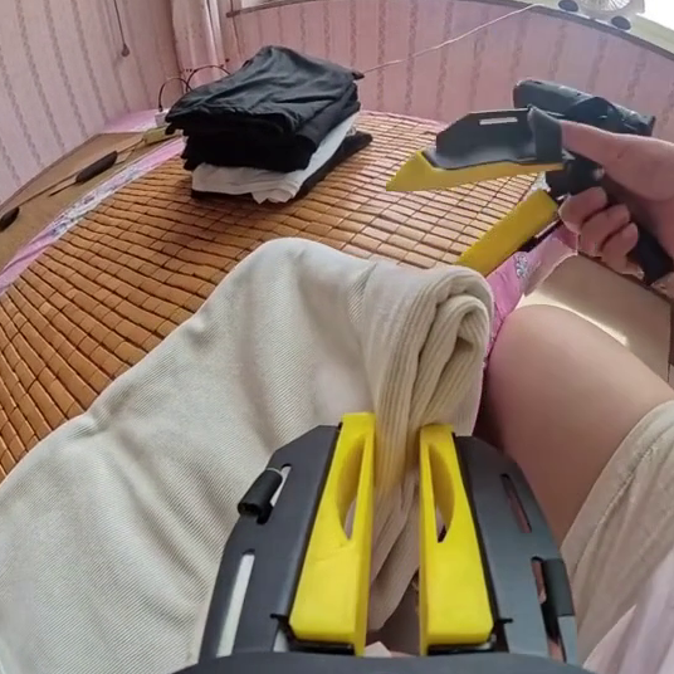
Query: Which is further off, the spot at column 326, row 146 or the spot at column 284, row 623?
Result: spot at column 326, row 146
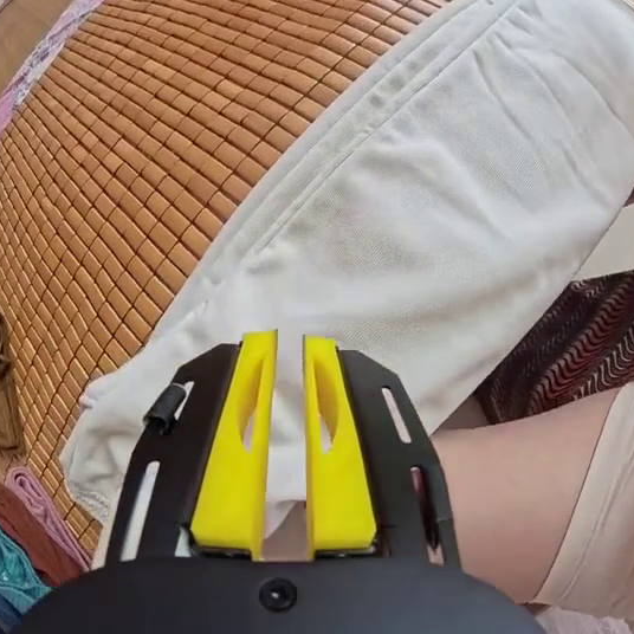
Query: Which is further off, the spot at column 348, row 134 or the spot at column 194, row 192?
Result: spot at column 194, row 192
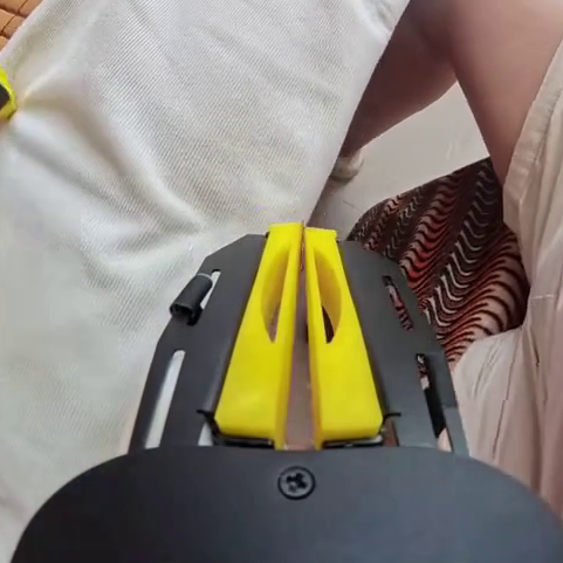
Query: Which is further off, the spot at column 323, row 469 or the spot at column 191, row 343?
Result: spot at column 191, row 343
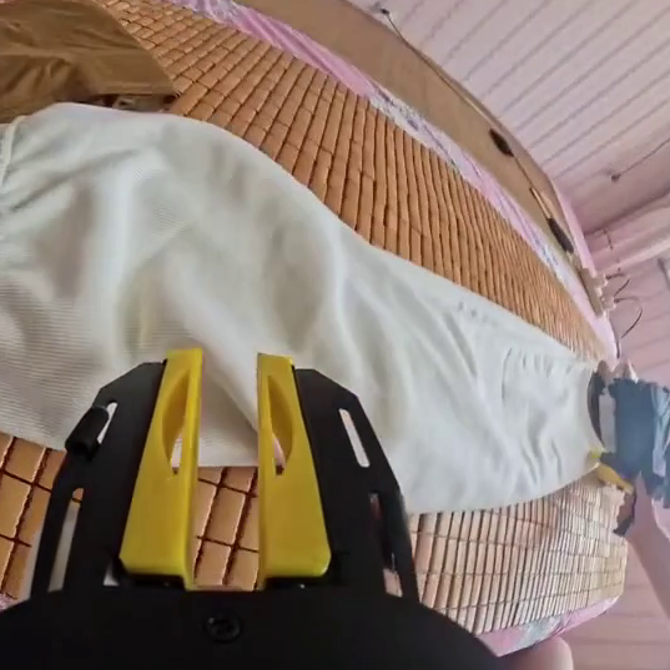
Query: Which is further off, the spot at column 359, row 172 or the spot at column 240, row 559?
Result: spot at column 359, row 172
